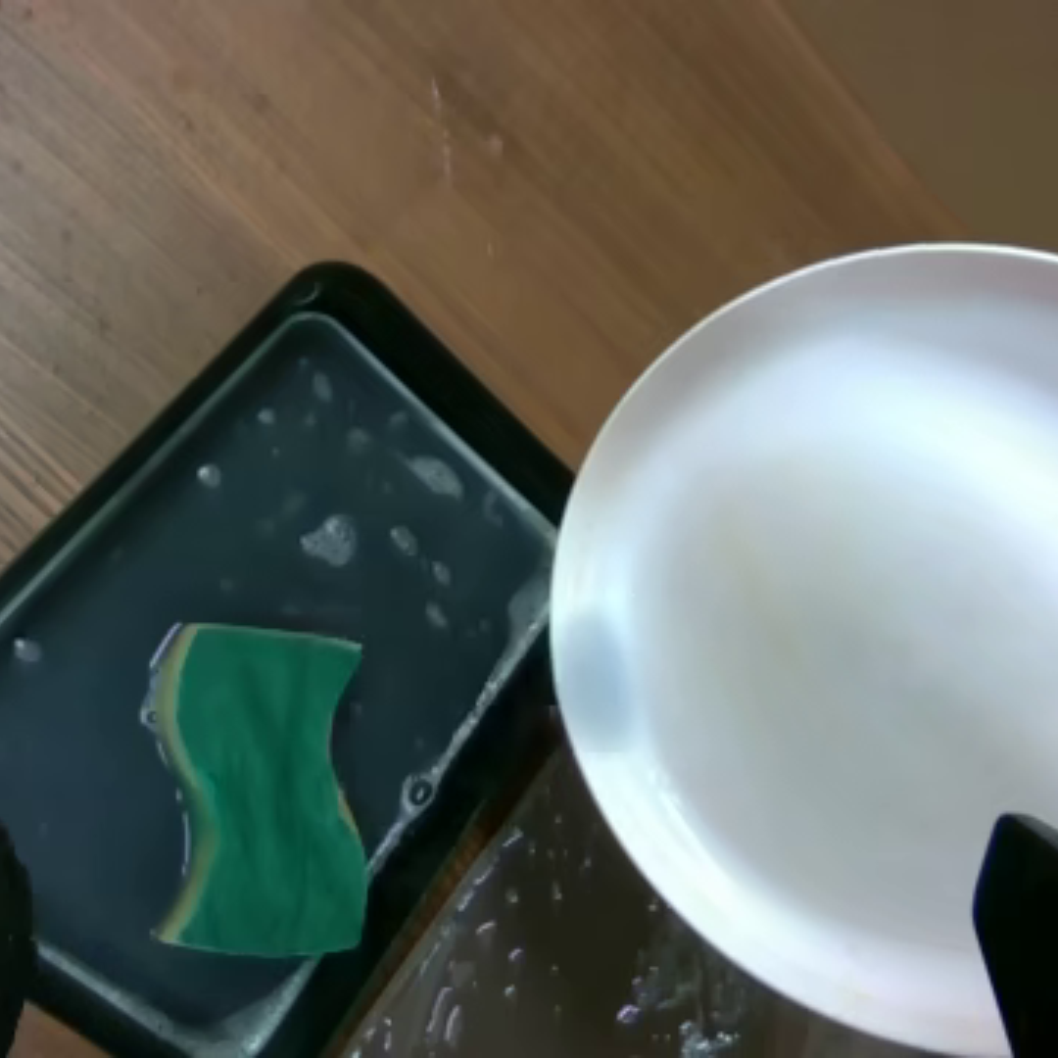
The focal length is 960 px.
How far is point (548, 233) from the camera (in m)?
0.47
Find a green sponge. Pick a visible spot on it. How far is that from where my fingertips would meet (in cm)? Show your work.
Where the fingertips would meet: at (493, 869), depth ≈ 9.5 cm
Green sponge: at (263, 789), depth ≈ 35.2 cm
Forward = object depth - fingertip depth = 35.2 - 9.5 = 25.7 cm
Right of the fingertips ≈ -8.8 cm
Down from the fingertips ≈ 6.1 cm
Distance = √(forward² + right² + down²) = √(25.7² + (-8.8)² + 6.1²) = 27.8 cm
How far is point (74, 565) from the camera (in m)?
0.35
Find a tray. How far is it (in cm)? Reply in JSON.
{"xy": [548, 941], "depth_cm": 41.1}
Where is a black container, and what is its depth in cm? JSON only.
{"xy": [4, 706], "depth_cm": 33.0}
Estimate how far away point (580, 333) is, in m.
0.47
